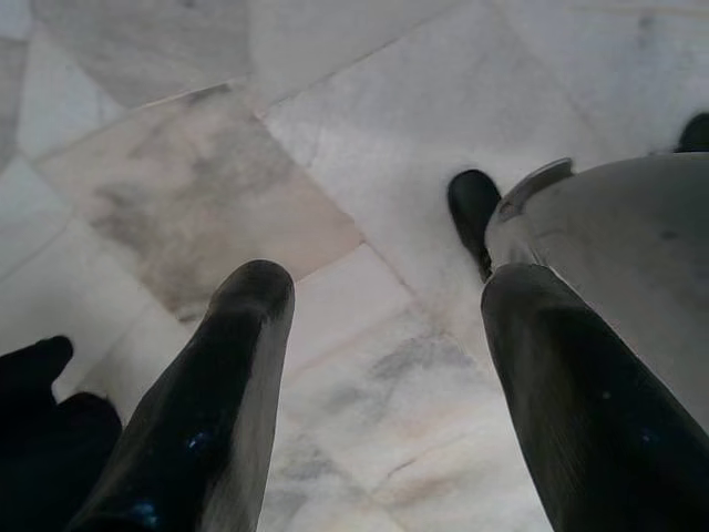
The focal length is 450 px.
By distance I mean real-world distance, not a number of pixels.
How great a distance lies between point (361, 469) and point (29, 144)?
70.0 cm

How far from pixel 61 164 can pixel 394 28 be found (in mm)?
513

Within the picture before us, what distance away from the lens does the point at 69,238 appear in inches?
26.42

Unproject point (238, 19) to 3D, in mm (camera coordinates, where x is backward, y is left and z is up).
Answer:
(-571, 154, 330)

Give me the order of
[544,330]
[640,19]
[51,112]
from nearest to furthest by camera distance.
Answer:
1. [544,330]
2. [640,19]
3. [51,112]

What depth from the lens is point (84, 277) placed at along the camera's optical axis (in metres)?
0.68

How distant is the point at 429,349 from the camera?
2.110ft

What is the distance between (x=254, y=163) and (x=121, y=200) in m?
0.21

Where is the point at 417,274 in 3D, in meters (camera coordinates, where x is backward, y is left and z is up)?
(-0.621, -0.083, -0.002)

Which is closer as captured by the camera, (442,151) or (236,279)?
(236,279)

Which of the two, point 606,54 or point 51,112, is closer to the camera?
point 606,54

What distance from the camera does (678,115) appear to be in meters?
0.55

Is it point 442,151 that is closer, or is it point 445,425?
point 442,151

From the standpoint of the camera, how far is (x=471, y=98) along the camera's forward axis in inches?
22.34

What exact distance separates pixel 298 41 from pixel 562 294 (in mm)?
586

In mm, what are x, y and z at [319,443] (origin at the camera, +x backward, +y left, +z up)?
(-694, 59, -267)

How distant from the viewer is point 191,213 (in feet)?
2.08

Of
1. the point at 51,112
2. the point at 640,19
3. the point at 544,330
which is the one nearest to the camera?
the point at 544,330

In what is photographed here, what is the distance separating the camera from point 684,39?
0.53 metres

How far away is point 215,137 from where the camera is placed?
1.994ft

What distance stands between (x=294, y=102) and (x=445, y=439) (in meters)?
0.53

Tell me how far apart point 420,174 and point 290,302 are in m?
0.52

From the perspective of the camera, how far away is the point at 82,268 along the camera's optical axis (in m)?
0.68
